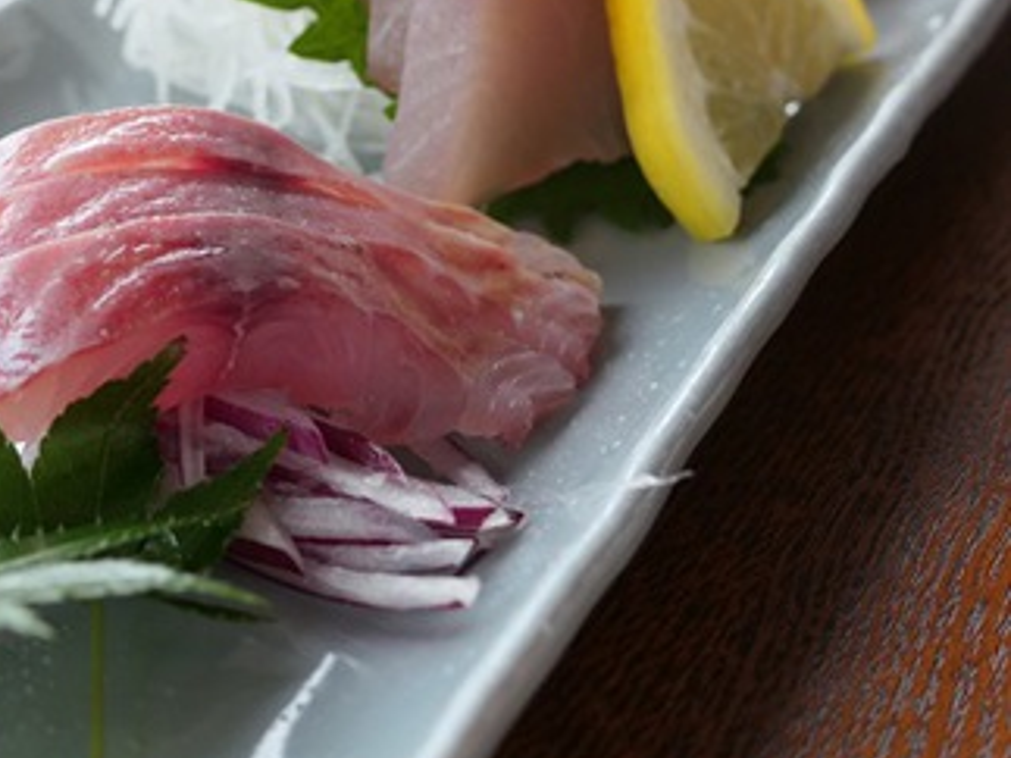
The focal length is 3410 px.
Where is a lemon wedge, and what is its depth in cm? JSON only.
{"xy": [721, 36], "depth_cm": 43.1}
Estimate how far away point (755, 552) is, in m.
0.378
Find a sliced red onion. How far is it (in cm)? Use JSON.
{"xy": [348, 505], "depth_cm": 36.1}
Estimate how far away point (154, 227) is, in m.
0.366
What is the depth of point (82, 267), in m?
0.362
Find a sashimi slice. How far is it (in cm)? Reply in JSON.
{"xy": [236, 283], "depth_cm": 36.4}
